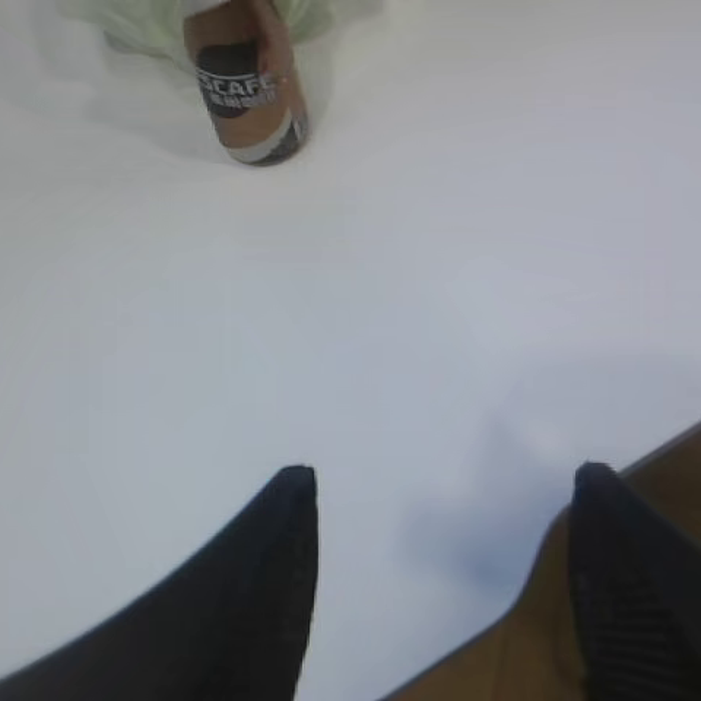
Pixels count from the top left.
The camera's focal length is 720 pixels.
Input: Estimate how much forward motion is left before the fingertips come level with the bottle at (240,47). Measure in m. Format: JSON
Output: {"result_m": 0.311}
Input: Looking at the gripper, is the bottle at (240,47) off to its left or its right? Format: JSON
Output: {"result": "left"}
